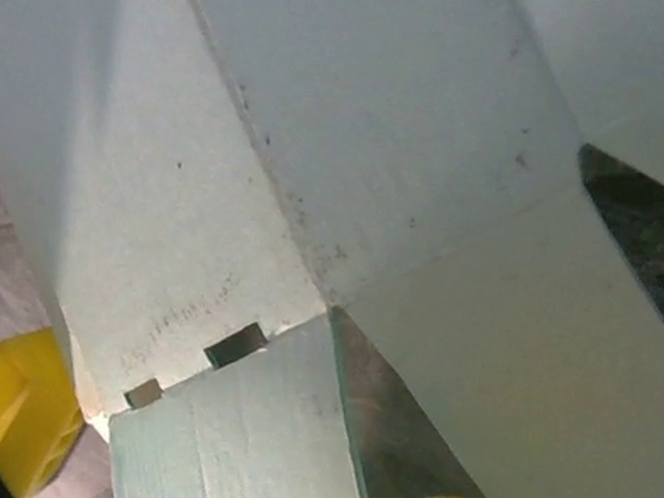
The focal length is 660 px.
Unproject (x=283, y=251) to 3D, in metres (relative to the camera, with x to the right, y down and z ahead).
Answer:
(-0.008, 0.000, 0.107)

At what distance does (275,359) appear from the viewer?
0.111 metres

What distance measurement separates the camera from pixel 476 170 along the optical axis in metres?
0.091

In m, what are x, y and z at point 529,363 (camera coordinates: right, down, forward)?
(0.026, 0.015, 0.089)

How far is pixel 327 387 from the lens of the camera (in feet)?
0.334

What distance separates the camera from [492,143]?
0.293ft

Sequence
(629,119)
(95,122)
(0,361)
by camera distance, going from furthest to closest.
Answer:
(0,361) > (95,122) > (629,119)

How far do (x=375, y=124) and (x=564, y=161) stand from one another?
0.027 metres

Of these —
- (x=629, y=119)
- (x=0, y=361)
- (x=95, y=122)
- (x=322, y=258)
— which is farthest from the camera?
(x=0, y=361)

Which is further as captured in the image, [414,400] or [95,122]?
[95,122]

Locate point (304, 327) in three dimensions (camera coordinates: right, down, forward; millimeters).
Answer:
(-5, 13, 106)

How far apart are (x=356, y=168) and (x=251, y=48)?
0.086 ft

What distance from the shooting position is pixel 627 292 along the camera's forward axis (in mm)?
83

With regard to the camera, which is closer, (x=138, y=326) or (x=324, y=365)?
(x=324, y=365)

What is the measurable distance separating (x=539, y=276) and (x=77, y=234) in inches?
4.40

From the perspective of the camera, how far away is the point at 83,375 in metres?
0.173

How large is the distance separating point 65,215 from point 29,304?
0.387ft

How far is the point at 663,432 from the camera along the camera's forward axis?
0.082m

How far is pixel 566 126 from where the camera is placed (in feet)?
0.283

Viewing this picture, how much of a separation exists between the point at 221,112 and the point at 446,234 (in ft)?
0.143

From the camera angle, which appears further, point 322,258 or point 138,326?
point 138,326

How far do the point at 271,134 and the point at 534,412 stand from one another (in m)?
0.057

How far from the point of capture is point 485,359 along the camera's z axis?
3.66 inches
